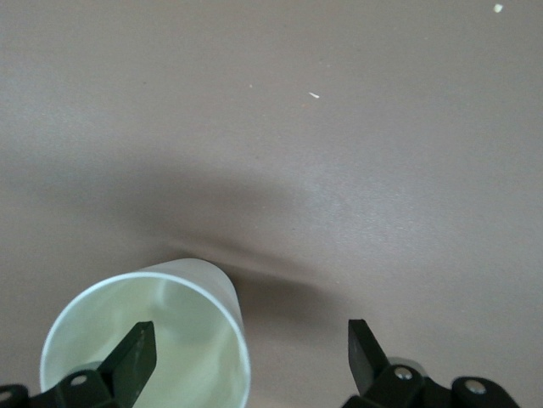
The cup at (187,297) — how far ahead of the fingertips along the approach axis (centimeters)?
3.7
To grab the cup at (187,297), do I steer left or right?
left
